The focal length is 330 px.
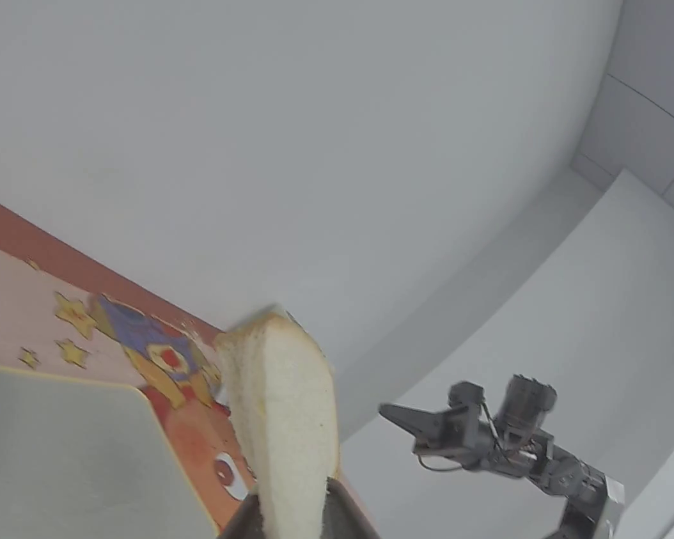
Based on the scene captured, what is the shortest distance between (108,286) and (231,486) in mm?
343

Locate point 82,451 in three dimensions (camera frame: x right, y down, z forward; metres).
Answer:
(-0.199, 0.140, 0.191)

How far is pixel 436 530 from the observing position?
1.216 metres

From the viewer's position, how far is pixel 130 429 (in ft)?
0.855

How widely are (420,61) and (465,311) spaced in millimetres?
1342

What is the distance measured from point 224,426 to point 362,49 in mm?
665

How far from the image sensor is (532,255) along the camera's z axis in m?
1.748

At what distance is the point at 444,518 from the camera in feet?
4.037

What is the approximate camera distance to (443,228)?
1.309 metres

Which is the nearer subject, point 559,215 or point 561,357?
point 561,357

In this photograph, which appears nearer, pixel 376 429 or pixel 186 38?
pixel 186 38

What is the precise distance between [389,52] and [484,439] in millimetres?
659

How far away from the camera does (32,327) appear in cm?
23.4

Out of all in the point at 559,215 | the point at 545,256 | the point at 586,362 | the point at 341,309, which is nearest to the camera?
the point at 341,309

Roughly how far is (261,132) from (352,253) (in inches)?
20.37

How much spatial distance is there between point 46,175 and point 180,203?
0.213 m

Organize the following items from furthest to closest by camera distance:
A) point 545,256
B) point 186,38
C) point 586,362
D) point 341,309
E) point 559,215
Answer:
point 559,215 → point 545,256 → point 586,362 → point 341,309 → point 186,38

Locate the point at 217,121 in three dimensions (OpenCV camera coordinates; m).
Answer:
(-0.174, -0.228, 0.466)

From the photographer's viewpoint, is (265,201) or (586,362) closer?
(265,201)

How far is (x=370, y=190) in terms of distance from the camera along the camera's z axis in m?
0.839

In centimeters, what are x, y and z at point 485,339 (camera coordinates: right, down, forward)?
(68.0, 30.2, 145.5)

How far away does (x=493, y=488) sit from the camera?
4.089 feet

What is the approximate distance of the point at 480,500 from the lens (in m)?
1.238
